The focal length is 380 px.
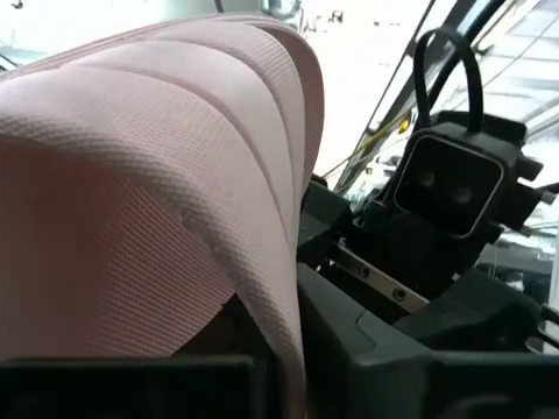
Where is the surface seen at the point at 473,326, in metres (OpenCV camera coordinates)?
(0.070, 0.043, 0.143)

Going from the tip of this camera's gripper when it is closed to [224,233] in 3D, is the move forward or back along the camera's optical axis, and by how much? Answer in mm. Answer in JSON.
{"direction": "back", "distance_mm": 47}

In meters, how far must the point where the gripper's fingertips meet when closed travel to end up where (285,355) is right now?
0.04

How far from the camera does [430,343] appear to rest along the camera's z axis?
13.4 cm

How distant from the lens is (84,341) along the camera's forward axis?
0.12 meters

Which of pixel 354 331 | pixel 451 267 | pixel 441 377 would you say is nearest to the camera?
pixel 441 377

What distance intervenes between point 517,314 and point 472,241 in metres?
0.04

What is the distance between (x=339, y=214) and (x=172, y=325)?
9.8 cm

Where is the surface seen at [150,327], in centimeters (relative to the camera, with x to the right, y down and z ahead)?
(-4.6, 4.2, 13.1)

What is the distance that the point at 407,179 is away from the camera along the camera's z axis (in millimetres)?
197

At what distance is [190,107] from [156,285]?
0.08 meters

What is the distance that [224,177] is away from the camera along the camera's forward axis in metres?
0.07

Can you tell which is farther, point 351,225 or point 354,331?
point 351,225

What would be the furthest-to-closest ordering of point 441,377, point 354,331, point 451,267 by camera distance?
1. point 451,267
2. point 354,331
3. point 441,377

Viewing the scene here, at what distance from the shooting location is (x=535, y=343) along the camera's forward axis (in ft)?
0.53

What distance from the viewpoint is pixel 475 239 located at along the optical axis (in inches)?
7.31

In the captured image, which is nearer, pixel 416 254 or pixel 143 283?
pixel 143 283

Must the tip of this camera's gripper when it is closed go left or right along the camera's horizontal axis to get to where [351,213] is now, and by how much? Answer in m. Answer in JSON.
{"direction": "right", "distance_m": 0.037}

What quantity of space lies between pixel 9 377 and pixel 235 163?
53 mm

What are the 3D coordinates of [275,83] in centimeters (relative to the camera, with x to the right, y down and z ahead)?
(-0.1, -3.7, 11.1)

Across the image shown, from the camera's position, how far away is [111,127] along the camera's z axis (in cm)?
5.8

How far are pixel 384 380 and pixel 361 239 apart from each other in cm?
15.7

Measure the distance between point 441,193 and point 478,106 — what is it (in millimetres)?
55

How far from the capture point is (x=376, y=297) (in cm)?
18.6

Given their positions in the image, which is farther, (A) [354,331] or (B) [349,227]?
(B) [349,227]

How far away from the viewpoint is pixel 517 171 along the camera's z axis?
18.1 centimetres

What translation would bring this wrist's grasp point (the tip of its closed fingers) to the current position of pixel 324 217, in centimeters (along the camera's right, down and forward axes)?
(2.2, -1.6, 8.2)
